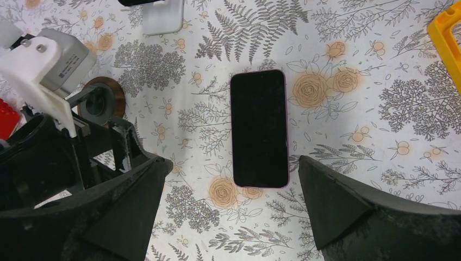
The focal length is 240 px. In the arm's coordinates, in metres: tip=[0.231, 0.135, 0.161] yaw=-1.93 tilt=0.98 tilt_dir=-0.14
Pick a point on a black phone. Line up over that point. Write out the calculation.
Black phone: pixel (258, 100)
Going straight down, the gripper lands at: (269, 155)
Gap right in the image ≈ -0.012 m
Gap up in the image ≈ 0.068 m
Image right, in the arm's axes = (cos(yaw), sin(yaw)) = (cos(-1.93), sin(-1.93)) = (-0.352, -0.936)
Image up, in the arm's axes = (-sin(yaw), cos(yaw)) = (0.936, -0.352)
Move = gap right × image right + gap up × image up = -0.012 × (-0.352, -0.936) + 0.068 × (0.936, -0.352) = (0.068, -0.013) m
Goal = tip + move = (0.231, 0.135) + (0.068, -0.013) = (0.299, 0.122) m
Distance to move = √(0.068² + (-0.013)²) = 0.069 m
Lined up to begin with (within 0.02 m)? 0.069 ≥ 0.02, so no
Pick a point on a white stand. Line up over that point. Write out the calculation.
White stand: pixel (162, 12)
Going straight down, the gripper lands at: (269, 155)
Gap right in the image ≈ -0.156 m
Gap up in the image ≈ 0.211 m
Image right, in the arm's axes = (cos(yaw), sin(yaw)) = (cos(-1.93), sin(-1.93)) = (-0.352, -0.936)
Image up, in the arm's axes = (-sin(yaw), cos(yaw)) = (0.936, -0.352)
Move = gap right × image right + gap up × image up = -0.156 × (-0.352, -0.936) + 0.211 × (0.936, -0.352) = (0.252, 0.072) m
Goal = tip + move = (0.231, 0.135) + (0.252, 0.072) = (0.483, 0.207) m
Distance to move = √(0.252² + 0.072²) = 0.262 m
Lined up to begin with (within 0.02 m)? 0.262 ≥ 0.02, so no
